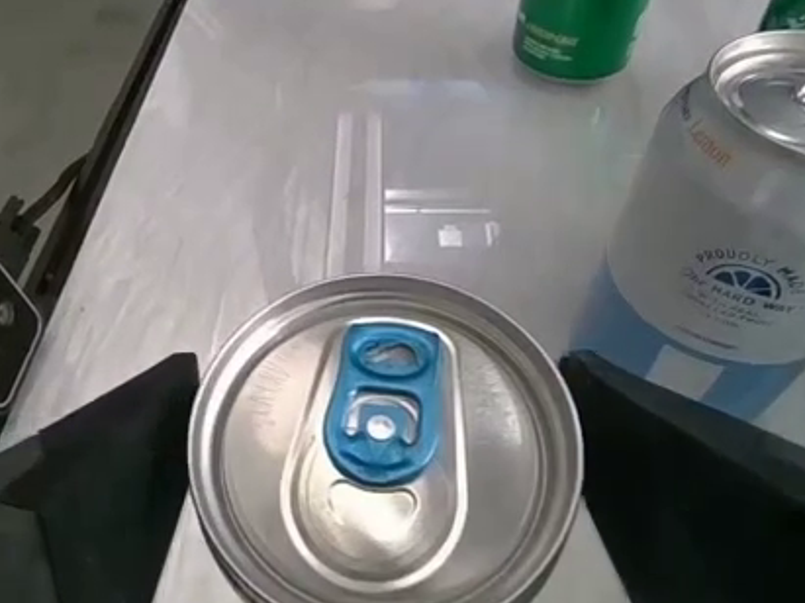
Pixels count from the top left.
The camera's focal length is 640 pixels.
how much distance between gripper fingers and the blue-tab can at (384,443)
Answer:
About 0.029 metres.
